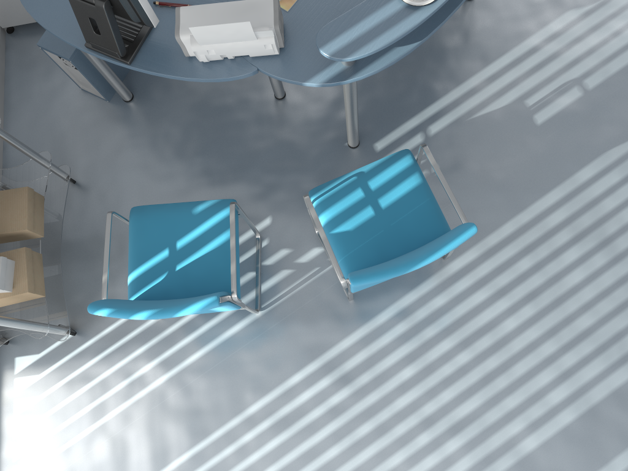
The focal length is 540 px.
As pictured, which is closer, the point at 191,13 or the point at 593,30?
the point at 191,13

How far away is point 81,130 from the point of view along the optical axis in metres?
2.97

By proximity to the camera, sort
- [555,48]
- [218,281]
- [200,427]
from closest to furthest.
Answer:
[218,281]
[200,427]
[555,48]

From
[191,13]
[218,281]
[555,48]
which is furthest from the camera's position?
[555,48]

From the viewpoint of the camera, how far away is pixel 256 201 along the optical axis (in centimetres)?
276

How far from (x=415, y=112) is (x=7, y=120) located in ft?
7.36

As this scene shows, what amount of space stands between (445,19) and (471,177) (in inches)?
34.0

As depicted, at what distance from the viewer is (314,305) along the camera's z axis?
2599 mm

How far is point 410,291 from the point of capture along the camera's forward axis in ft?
8.44

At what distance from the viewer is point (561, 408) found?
2.38m

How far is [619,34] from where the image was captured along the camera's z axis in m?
2.81

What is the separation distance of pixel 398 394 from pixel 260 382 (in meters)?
0.64

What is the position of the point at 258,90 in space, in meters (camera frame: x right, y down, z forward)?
(-0.30, -0.78, 2.92)

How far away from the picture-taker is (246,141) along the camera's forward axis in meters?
2.85

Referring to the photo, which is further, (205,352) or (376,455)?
(205,352)

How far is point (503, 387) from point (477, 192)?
92cm

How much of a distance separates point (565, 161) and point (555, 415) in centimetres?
120

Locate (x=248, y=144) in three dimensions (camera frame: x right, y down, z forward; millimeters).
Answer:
(-345, -477, 2850)

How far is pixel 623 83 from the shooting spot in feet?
8.98

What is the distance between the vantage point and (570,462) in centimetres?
232

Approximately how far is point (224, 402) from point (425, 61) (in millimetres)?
2001

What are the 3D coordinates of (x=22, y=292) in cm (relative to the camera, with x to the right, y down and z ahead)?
(-124, 24, 230)
